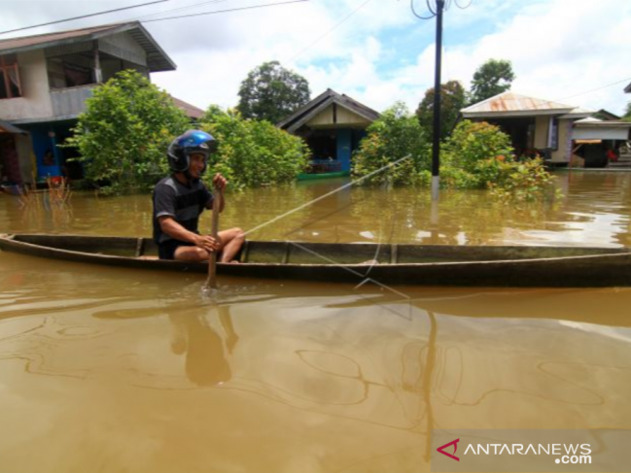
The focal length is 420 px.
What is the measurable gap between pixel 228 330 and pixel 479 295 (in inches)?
90.9

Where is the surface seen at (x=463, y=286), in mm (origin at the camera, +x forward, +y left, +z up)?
(4022, -1438, -482)

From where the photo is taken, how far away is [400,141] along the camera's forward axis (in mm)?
14333

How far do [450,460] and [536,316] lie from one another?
6.45 ft

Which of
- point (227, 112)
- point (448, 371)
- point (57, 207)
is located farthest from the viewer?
point (227, 112)

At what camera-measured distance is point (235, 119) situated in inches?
557

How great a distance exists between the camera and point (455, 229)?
7309mm

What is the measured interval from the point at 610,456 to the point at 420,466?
894mm

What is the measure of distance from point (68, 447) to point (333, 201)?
33.0ft

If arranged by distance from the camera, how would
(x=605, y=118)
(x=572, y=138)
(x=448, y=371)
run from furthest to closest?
(x=605, y=118)
(x=572, y=138)
(x=448, y=371)

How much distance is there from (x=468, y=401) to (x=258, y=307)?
6.75ft

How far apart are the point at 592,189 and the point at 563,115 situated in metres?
7.25

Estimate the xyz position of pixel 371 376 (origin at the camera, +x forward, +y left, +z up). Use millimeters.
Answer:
(2619, -356, -883)

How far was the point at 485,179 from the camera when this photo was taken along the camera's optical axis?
38.4 ft

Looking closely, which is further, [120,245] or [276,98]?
[276,98]

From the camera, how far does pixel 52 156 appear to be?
56.4 ft

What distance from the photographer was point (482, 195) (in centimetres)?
1125

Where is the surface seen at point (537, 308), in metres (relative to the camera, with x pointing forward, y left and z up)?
(3.57, -1.92, -0.62)

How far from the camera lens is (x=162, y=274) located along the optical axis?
4.77 metres

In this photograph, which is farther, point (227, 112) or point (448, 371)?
point (227, 112)

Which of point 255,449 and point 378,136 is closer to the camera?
point 255,449

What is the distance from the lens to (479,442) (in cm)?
204

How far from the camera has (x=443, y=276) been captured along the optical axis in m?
3.97
